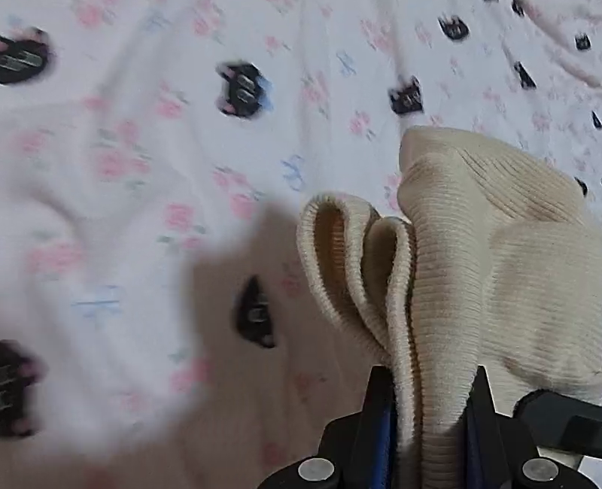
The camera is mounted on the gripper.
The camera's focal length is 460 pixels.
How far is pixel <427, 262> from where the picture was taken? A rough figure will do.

109 mm.

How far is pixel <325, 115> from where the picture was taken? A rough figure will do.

261 mm.

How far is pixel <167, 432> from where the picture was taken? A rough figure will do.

156 mm.

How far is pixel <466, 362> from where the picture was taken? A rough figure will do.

99 mm.

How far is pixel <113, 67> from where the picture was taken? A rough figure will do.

182 mm.

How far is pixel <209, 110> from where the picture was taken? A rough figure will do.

216 mm.

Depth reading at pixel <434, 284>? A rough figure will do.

107 mm.

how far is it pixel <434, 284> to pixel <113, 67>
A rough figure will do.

164 mm.

